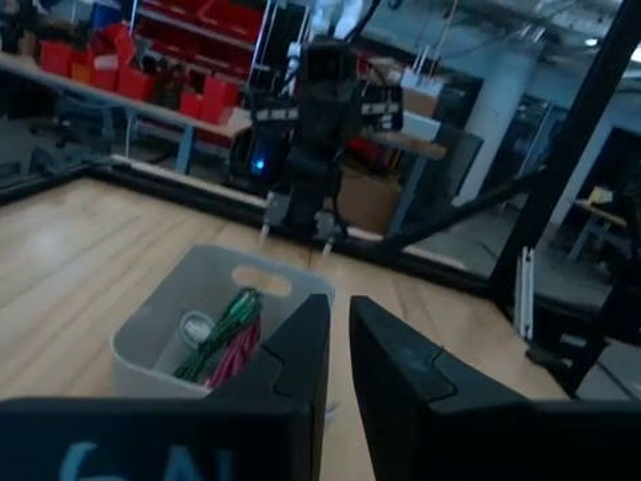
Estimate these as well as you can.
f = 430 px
From the camera, the spot at (47, 123) is more distant than the spot at (456, 393) by 11.8 ft.
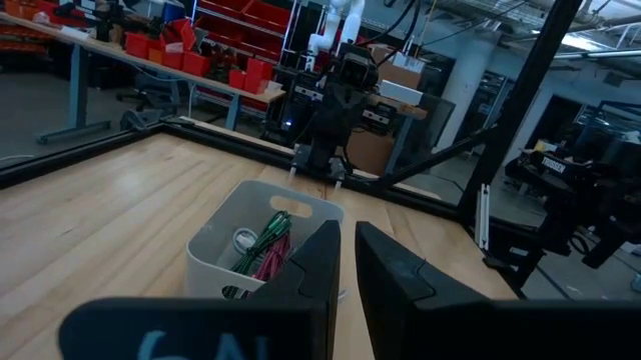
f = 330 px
From the camera, the spot at (133, 25) is more distant than the spot at (356, 197) by 5.2 ft.
